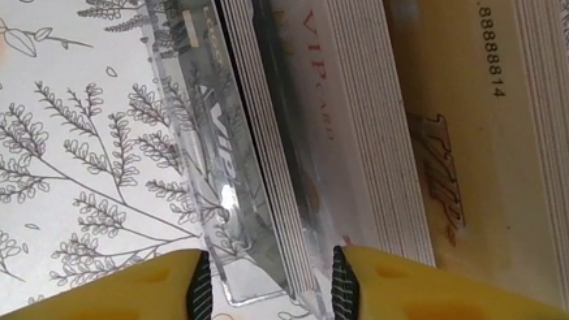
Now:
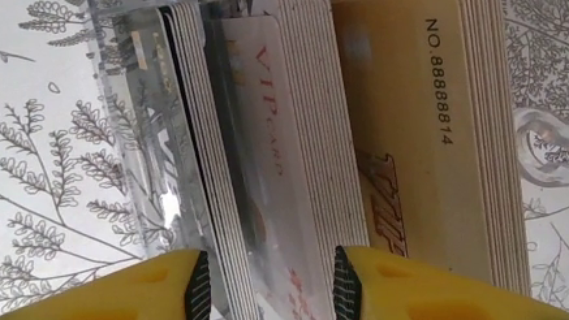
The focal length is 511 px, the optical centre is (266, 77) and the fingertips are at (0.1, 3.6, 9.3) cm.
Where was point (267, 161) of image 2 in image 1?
[318, 127]
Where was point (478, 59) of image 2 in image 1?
[528, 7]
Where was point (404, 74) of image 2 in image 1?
[454, 30]
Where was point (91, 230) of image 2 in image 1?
[151, 209]
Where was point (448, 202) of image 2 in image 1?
[504, 157]
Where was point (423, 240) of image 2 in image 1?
[479, 200]
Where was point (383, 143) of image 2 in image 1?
[434, 104]
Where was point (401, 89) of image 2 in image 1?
[452, 45]
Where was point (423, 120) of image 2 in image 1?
[474, 75]
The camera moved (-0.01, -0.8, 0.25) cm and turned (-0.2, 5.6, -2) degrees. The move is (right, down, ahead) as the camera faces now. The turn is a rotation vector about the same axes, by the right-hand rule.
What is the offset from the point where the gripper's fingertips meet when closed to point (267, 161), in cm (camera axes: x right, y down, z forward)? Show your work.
Same point in image 1: (318, 127)
Lens distortion: small
Without the rotation = (318, 127) rotated by (0.2, -5.6, 2) degrees = (266, 126)
Shift in y = 126 - 161 = -35 px
Pixels from centre = 126 - 77 = 49 px
Depth = (focal length * move down - pixels from centre * move ahead) / shift = (511 * (-0.8) - 49 * 0.25) / (-35) = (-408.8 - 12.25) / (-35) = -421.05 / (-35) = 12.0 cm
Right of the camera = (x - centre x) * depth / focal length = (267 - 266) * 12.0 / 511 = 0.0 cm
Down from the camera = (y - centre y) * depth / focal length = (161 - 77) * 12.0 / 511 = 2.0 cm
Offset = (right, down, depth) - fingertips = (0.0, 2.0, 12.0) - (0.1, 3.6, 9.3) = (-0.1, -1.6, 2.7) cm
Between the fingers? no
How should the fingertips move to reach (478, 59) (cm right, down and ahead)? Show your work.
Same point in image 1: (528, 7)
Lens distortion: small
Without the rotation = (528, 7) rotated by (0.2, -5.6, 2) degrees = (470, 16)
Shift in y = 16 - 59 = -43 px
Pixels from centre = 16 - 77 = -61 px
Depth = (focal length * move down - pixels from centre * move ahead) / shift = (511 * (-0.8) - (-61) * 0.25) / (-43) = (-408.8 - (-15.25)) / (-43) = -393.55 / (-43) = 9.2 cm
Right of the camera = (x - centre x) * depth / focal length = (478 - 266) * 9.2 / 511 = 3.8 cm
Down from the camera = (y - centre y) * depth / focal length = (59 - 77) * 9.2 / 511 = -0.3 cm
Offset = (right, down, depth) - fingertips = (3.8, -0.3, 9.2) - (0.1, 3.6, 9.3) = (3.7, -3.9, -0.1) cm
Between the fingers? no
